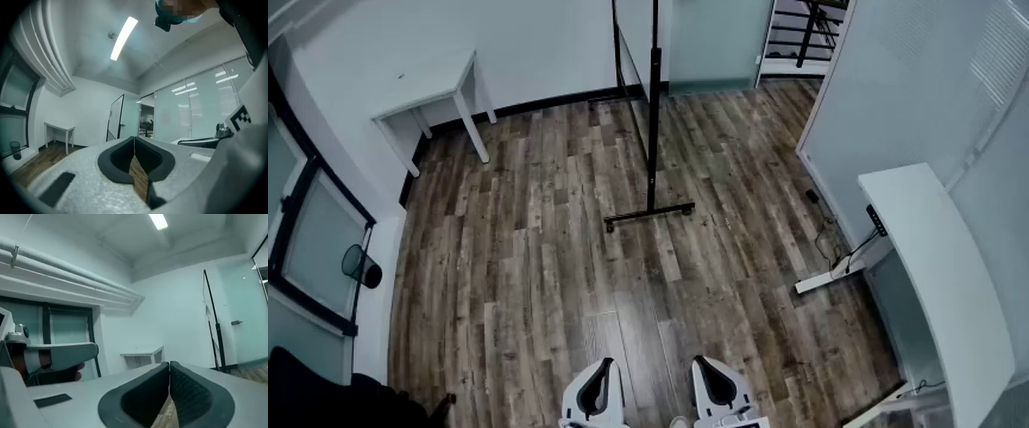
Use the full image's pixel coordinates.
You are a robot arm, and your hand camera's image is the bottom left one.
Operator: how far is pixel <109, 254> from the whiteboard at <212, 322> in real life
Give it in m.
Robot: Roughly 2.891 meters
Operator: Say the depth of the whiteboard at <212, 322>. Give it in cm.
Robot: Roughly 191.5 centimeters
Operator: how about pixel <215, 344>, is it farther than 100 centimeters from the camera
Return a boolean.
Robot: True
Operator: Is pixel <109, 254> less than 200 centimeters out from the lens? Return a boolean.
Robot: False
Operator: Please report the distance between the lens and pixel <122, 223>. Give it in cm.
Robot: Roughly 193.8 centimeters
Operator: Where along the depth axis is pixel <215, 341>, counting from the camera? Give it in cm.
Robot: Roughly 189.1 centimeters
